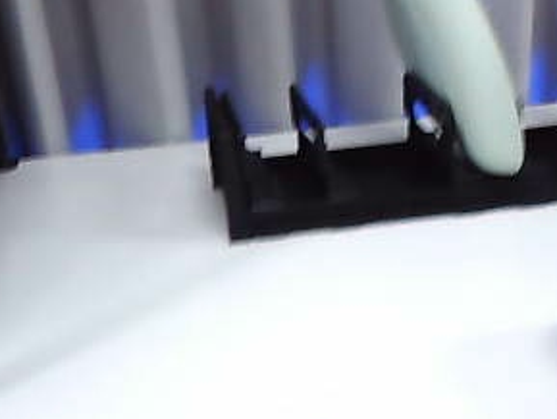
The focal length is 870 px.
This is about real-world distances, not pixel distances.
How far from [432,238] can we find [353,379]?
6.81 inches

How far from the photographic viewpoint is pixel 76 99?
79.6cm

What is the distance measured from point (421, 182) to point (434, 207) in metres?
0.02

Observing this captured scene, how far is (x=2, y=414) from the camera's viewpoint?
43.5cm

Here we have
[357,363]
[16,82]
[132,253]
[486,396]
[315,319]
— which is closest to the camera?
[486,396]

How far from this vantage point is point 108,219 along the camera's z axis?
649 millimetres

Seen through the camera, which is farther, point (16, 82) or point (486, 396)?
point (16, 82)

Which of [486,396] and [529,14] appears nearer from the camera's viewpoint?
[486,396]

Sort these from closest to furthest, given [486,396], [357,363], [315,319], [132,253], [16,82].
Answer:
[486,396], [357,363], [315,319], [132,253], [16,82]

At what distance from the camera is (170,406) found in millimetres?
433

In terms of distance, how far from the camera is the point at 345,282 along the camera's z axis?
540 mm

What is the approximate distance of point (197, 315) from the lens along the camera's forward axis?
0.52 meters

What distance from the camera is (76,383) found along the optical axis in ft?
1.49

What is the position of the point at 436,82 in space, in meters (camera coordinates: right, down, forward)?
(0.109, -0.088, 0.615)

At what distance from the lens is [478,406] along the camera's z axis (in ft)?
1.38

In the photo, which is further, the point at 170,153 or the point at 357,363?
the point at 170,153

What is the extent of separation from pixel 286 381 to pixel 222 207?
0.23m

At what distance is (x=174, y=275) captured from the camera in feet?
1.85

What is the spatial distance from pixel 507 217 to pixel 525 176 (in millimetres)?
35

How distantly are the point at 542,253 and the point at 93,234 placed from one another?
0.31 metres

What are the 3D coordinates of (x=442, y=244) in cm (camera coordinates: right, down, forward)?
(10.9, 2.3, 58.1)

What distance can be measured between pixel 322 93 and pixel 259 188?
248 millimetres

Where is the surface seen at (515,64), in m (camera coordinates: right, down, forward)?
(0.223, -0.135, 0.838)
